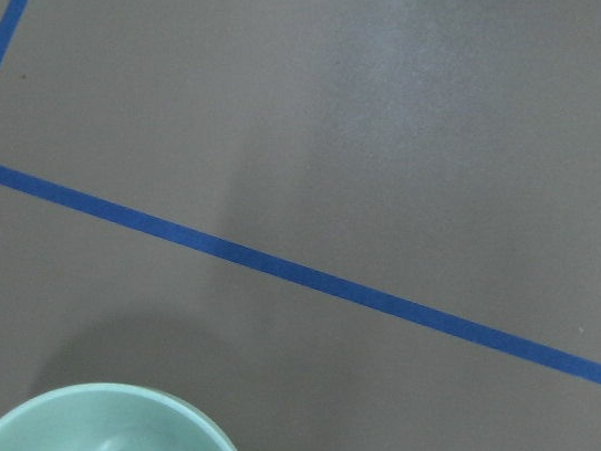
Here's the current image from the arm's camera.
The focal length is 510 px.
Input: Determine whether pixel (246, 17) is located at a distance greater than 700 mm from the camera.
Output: no
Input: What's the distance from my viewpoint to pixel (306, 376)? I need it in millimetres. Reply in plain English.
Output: Close to 268 mm.
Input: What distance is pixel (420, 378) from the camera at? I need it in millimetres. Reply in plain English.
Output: Close to 266 mm.
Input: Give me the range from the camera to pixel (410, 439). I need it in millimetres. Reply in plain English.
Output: The depth is 262 mm.
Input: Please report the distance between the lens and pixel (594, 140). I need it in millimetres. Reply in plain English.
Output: Its depth is about 278 mm.
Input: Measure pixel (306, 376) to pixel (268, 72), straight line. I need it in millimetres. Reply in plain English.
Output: My estimate is 169 mm.
